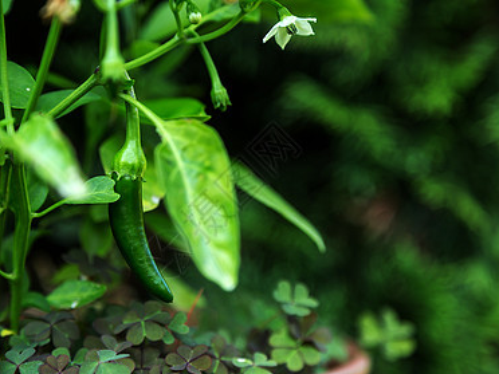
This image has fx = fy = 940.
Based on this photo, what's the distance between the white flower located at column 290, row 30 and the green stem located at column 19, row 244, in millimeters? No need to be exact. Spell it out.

One hundred thirty-six millimetres

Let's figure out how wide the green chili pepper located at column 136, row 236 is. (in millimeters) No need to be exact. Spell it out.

Eleven millimetres

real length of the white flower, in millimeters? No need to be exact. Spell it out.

Twenty-two millimetres

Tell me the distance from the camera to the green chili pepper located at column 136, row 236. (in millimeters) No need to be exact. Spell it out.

Three hundred fifty-seven millimetres

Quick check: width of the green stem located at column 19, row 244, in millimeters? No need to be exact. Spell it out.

Six millimetres

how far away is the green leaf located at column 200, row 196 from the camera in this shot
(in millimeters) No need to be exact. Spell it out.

Three hundred thirty-seven millimetres

